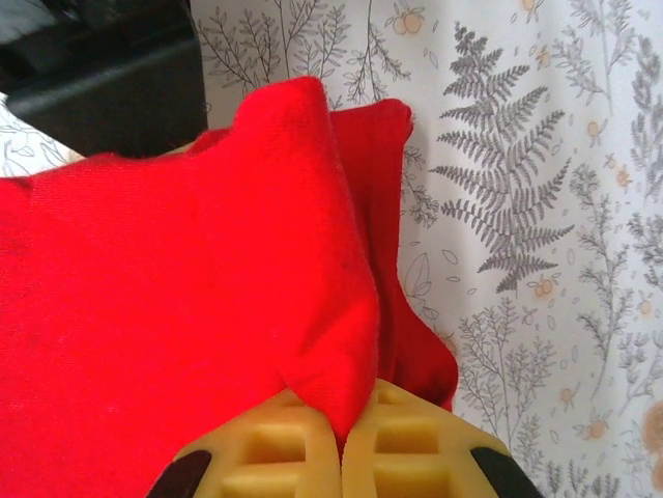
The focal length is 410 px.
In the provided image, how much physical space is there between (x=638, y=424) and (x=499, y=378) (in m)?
0.139

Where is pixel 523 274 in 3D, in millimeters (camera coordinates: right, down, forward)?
(118, 16, 252)

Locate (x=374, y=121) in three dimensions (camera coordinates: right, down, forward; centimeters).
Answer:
(1.9, -6.1, 19.6)

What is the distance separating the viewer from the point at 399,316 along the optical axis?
0.710ft

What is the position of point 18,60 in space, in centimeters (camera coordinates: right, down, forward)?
(-8.9, -5.3, 11.2)

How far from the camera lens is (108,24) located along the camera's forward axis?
0.093 m

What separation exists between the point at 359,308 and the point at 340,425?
21mm

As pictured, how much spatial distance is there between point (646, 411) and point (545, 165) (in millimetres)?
207

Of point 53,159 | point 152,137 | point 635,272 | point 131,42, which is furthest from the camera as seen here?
point 635,272

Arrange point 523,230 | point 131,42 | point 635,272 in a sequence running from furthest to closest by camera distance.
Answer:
point 635,272 → point 523,230 → point 131,42

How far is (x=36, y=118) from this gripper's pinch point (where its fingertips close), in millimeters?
120

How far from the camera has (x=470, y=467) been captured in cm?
5.8

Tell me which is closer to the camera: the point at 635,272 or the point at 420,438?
the point at 420,438

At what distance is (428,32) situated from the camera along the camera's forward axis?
0.714 feet

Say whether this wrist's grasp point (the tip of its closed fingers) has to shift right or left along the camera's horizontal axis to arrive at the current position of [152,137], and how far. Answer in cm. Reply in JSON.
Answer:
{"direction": "left", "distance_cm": 6.4}

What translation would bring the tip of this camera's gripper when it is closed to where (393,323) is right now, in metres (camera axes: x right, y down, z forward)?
(0.029, 0.002, 0.114)

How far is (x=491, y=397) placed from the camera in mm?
253

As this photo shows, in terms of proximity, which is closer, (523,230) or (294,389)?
(294,389)

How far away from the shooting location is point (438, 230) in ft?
0.756

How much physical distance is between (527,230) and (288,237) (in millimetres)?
221

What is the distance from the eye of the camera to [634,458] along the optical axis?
0.982 ft

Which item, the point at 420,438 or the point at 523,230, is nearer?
the point at 420,438

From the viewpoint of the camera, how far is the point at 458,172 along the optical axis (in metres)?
0.231

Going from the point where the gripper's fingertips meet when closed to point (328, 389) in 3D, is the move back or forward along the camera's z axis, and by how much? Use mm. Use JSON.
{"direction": "back", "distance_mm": 21}

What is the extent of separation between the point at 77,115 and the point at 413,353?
0.183 meters

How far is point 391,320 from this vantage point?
0.677 ft

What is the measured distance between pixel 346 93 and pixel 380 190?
2.12 inches
